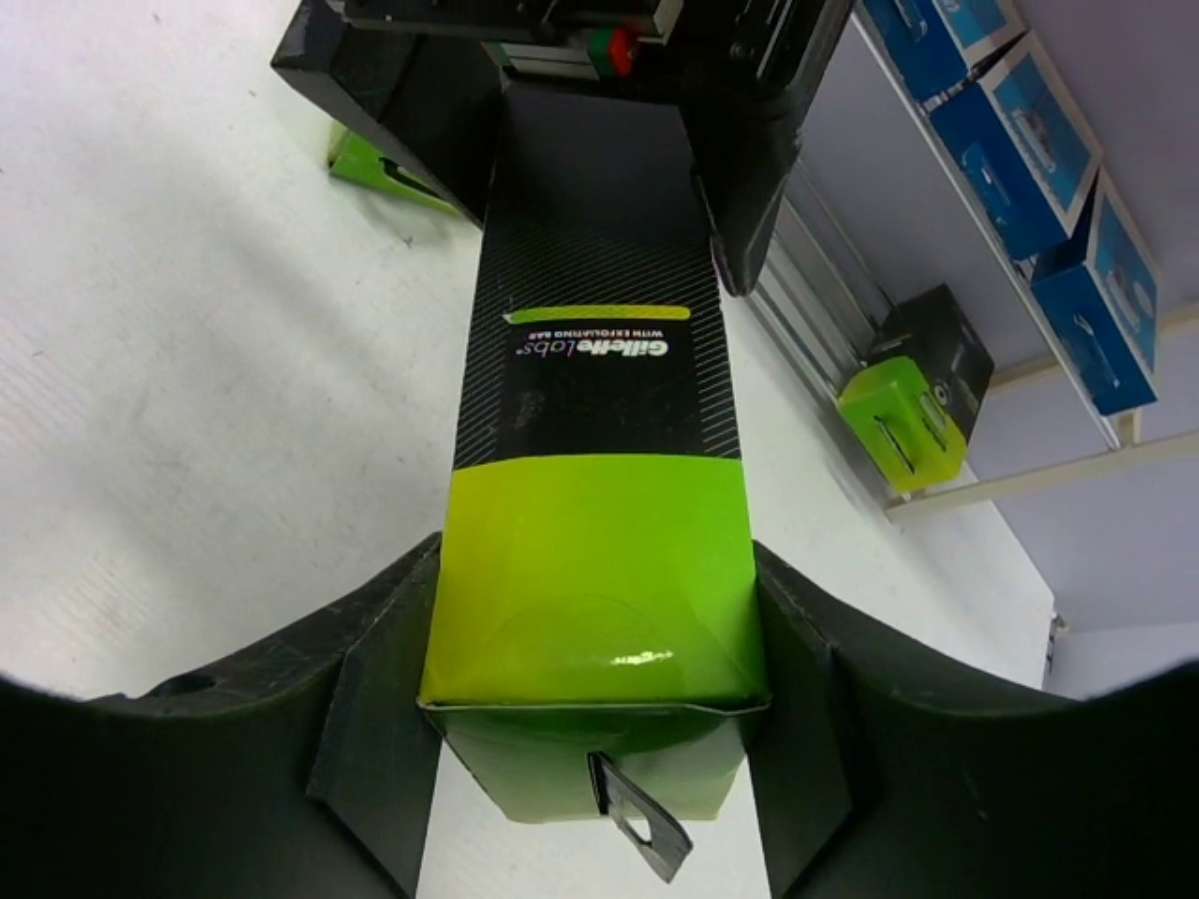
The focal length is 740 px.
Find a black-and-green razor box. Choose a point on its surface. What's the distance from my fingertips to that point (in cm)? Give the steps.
Where the fingertips would meet: at (581, 540), depth ≈ 14.9 cm
Black-and-green razor box: at (596, 607), depth ≈ 11.4 cm
Ahead = object depth − fingertip depth = 11.4 − 14.9 = -3.5 cm
Right of the fingertips ≈ 0.3 cm
Down from the fingertips ≈ 0.6 cm
Straight-line distance = √(ahead² + right² + down²) = √((-3.5)² + 0.3² + 0.6²) = 3.6 cm
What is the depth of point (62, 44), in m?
0.337
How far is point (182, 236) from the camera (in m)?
0.345
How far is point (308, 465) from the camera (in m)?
0.351
